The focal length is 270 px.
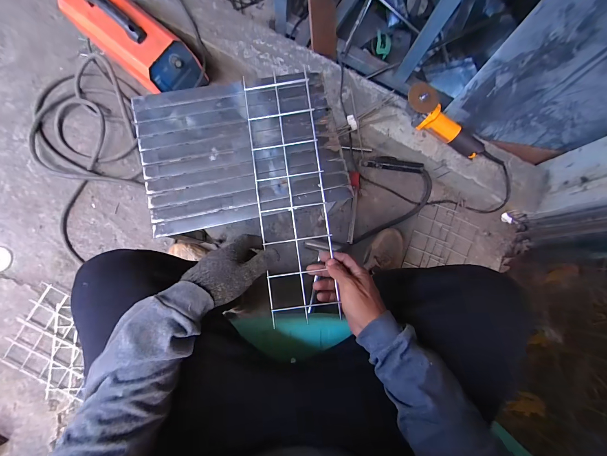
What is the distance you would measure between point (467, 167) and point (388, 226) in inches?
11.79

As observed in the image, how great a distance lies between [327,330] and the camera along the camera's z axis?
494 millimetres

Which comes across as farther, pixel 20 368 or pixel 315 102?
pixel 20 368

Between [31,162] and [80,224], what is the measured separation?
24.4cm

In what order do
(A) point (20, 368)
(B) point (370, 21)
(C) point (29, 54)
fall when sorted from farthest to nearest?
(B) point (370, 21) > (C) point (29, 54) > (A) point (20, 368)

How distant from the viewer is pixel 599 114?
72.4cm

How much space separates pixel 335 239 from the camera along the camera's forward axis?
861 mm

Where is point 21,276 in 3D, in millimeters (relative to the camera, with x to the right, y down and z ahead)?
(-824, 142, 785)

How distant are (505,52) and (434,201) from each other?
42.6cm

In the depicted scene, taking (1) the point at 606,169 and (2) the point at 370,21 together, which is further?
(2) the point at 370,21

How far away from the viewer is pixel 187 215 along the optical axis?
1.507ft

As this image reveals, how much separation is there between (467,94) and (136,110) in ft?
2.964

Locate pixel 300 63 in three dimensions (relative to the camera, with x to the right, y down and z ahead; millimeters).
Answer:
(-8, -511, 832)

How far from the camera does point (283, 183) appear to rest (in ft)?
1.546

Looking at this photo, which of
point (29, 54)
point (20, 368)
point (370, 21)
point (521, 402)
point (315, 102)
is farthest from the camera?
point (370, 21)

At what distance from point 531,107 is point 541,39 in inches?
7.55

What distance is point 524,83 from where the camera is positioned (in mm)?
740

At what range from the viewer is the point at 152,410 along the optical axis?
0.277m

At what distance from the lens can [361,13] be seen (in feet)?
3.612

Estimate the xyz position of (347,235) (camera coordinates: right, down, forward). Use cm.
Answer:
(13.6, 2.5, 83.5)

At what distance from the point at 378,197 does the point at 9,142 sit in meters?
1.161

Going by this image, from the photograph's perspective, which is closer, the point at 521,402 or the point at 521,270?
the point at 521,402

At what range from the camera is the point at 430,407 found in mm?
307
